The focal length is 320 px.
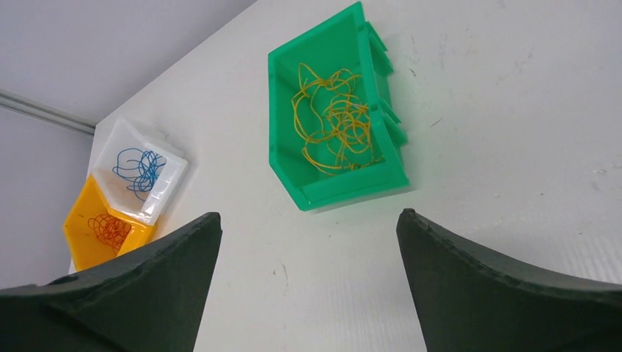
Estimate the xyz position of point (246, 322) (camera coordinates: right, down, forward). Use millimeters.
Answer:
(-79, 173, 381)

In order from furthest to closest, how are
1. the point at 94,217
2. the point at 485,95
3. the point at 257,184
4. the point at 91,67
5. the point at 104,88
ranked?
the point at 104,88, the point at 91,67, the point at 94,217, the point at 257,184, the point at 485,95

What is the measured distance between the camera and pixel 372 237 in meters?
0.322

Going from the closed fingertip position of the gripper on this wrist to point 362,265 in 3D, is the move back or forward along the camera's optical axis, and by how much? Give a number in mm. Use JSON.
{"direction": "forward", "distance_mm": 170}

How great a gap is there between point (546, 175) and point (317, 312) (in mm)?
246

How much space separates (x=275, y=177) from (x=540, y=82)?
30.0 centimetres

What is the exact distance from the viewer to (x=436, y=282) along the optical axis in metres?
0.103

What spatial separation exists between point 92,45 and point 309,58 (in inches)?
20.95

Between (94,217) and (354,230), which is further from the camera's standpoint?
(94,217)

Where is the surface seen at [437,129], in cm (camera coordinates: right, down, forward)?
(12.5, -4.9, 31.4)

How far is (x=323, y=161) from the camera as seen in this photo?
0.378 meters

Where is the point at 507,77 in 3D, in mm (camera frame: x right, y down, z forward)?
(180, -94, 289)

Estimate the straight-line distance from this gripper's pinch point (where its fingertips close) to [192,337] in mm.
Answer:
68

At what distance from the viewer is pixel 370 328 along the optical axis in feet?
0.976

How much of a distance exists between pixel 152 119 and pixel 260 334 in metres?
0.513

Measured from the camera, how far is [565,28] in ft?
0.895

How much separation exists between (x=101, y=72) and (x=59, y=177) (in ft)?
0.982

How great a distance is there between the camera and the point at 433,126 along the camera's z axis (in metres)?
0.317

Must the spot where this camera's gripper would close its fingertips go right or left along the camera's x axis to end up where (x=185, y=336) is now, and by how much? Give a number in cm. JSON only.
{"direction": "left", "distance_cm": 4.1}

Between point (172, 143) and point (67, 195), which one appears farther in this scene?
point (67, 195)

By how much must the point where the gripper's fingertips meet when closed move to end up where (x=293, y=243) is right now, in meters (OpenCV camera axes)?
(-0.020, 0.058, 0.225)

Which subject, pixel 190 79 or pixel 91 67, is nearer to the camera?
pixel 190 79

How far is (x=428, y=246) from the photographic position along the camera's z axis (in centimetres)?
11.0

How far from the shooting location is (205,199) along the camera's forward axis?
49.2 cm

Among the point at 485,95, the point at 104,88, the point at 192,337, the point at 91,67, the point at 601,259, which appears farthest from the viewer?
the point at 104,88

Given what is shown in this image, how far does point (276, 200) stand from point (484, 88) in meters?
0.262

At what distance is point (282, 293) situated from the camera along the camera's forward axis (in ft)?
1.194
